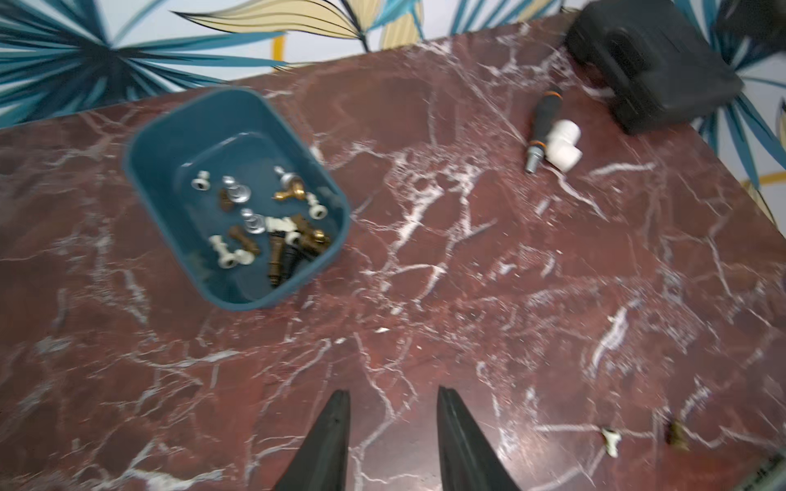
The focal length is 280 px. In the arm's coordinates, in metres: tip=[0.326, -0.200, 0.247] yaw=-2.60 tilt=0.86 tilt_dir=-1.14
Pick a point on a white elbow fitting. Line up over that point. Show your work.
White elbow fitting: pixel (563, 145)
Going straight down, the gripper lands at: (365, 375)
Gap right in the image ≈ 0.280 m
Gap up in the image ≈ 0.291 m
Image right, in the arm's axes = (cos(yaw), sin(yaw)) = (cos(-2.60), sin(-2.60)) = (-0.857, -0.516)
Image up, in the arm's axes = (-sin(yaw), cos(yaw)) = (0.516, -0.857)
Move = gap right * image right + gap up * image up = 0.280 * (-0.857, -0.516) + 0.291 * (0.516, -0.857) = (-0.090, -0.394) m
Goal = tip + move = (0.326, -0.200) + (-0.090, -0.394) = (0.236, -0.594) m
Distance to move = sqrt((-0.090)^2 + (-0.394)^2) = 0.404 m
Lined up already (within 0.02 m)? 0.404 >= 0.02, so no
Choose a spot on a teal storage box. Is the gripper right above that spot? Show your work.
Teal storage box: pixel (161, 140)
Going straight down, the gripper lands at: (365, 375)
Gap right in the image ≈ -0.250 m
Gap up in the image ≈ 0.239 m
Image right, in the arm's axes = (cos(yaw), sin(yaw)) = (cos(-2.60), sin(-2.60)) = (-0.857, -0.516)
Image up, in the arm's axes = (-sin(yaw), cos(yaw)) = (0.516, -0.857)
Move = gap right * image right + gap up * image up = -0.250 * (-0.857, -0.516) + 0.239 * (0.516, -0.857) = (0.338, -0.076) m
Goal = tip + move = (0.326, -0.200) + (0.338, -0.076) = (0.664, -0.276) m
Distance to move = sqrt(0.338^2 + (-0.076)^2) = 0.346 m
Lined up (within 0.02 m)? 0.346 >= 0.02, so no
